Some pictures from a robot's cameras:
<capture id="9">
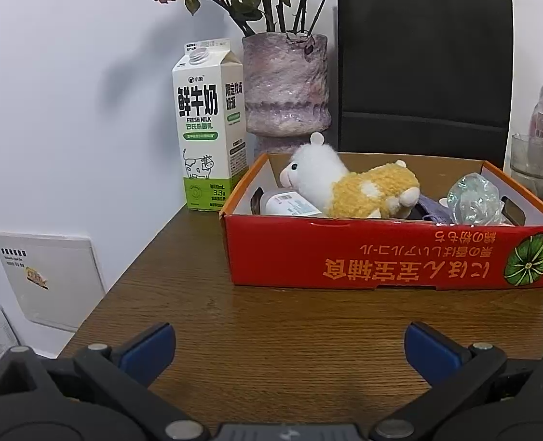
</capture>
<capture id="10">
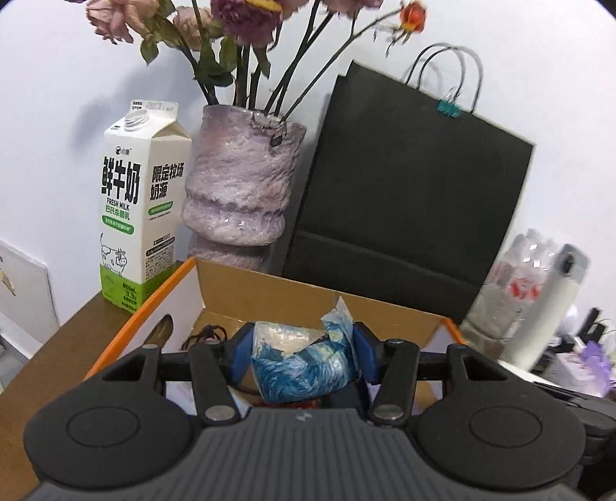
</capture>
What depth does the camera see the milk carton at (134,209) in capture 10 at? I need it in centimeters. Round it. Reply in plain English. The camera sees the milk carton at (134,209) in capture 10 at a depth of 24 cm.
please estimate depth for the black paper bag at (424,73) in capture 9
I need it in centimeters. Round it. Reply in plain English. Measured from the camera, the black paper bag at (424,73) in capture 9 is 44 cm away.
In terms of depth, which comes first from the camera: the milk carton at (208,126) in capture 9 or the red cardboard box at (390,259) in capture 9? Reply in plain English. Measured from the camera, the closer of the milk carton at (208,126) in capture 9 and the red cardboard box at (390,259) in capture 9 is the red cardboard box.
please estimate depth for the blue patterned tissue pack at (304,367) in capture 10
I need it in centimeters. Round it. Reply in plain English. Measured from the camera, the blue patterned tissue pack at (304,367) in capture 10 is 12 cm away.
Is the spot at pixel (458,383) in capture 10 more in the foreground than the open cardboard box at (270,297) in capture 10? Yes.
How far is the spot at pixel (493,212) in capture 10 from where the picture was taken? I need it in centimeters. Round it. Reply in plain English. The spot at pixel (493,212) in capture 10 is at a depth of 29 cm.
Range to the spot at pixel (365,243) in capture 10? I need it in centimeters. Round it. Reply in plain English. The range from the camera to the spot at pixel (365,243) in capture 10 is 32 cm.
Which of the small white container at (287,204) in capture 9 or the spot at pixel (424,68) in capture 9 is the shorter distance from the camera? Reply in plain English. In the depth comparison of the small white container at (287,204) in capture 9 and the spot at pixel (424,68) in capture 9, the closer one is the small white container at (287,204) in capture 9.
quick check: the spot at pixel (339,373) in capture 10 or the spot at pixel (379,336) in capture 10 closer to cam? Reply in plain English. Of the spot at pixel (339,373) in capture 10 and the spot at pixel (379,336) in capture 10, the one in front from the camera's view is the spot at pixel (339,373) in capture 10.
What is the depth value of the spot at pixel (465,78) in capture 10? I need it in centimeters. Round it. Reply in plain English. The depth at the spot at pixel (465,78) in capture 10 is 33 cm.
